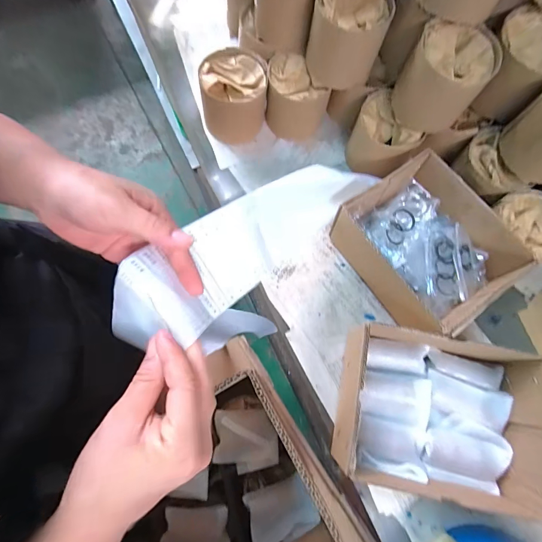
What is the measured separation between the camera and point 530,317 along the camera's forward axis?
45.5 cm

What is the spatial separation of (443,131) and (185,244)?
383mm

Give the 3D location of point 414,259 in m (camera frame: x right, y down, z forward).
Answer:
(0.179, -0.015, 0.413)

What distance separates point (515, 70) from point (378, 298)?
0.308 m

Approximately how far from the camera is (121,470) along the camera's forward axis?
0.640ft

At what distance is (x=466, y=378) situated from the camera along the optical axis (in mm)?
395

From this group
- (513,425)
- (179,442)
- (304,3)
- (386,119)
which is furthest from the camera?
(386,119)

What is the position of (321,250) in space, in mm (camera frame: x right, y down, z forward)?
(71, -29, 468)

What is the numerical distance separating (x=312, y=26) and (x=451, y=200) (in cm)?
28.0

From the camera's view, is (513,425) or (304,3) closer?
(513,425)

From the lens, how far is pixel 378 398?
0.386m

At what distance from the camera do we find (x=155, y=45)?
0.529 metres

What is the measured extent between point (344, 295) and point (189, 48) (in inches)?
18.47

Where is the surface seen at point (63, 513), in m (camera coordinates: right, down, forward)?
(-0.122, 0.143, 0.196)

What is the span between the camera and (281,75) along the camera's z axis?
45.4cm

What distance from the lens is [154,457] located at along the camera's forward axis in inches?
7.60

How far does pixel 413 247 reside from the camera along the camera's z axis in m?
0.416

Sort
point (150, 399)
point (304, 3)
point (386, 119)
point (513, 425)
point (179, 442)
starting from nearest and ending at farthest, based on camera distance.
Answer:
point (179, 442) < point (150, 399) < point (513, 425) < point (304, 3) < point (386, 119)

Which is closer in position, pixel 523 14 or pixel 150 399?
pixel 150 399

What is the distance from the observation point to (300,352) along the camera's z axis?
1.396 ft

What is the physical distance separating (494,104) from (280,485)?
0.591 meters

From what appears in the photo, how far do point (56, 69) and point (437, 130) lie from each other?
1752mm

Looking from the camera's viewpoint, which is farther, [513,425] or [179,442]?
[513,425]
